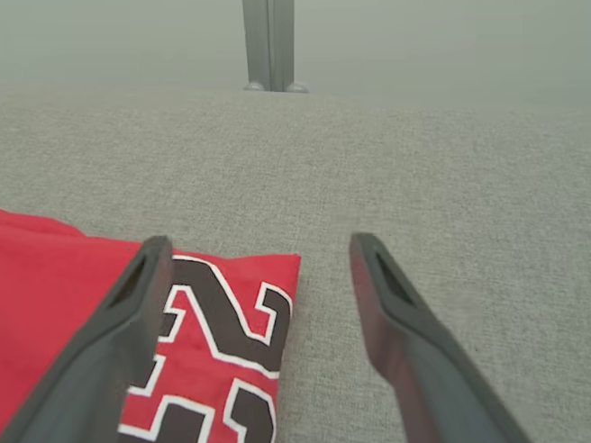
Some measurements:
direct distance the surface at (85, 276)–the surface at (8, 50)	80.4 cm.
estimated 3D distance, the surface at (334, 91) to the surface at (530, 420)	61.6 cm.
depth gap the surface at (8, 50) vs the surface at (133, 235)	50.8 cm.
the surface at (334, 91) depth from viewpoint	73.2 cm.
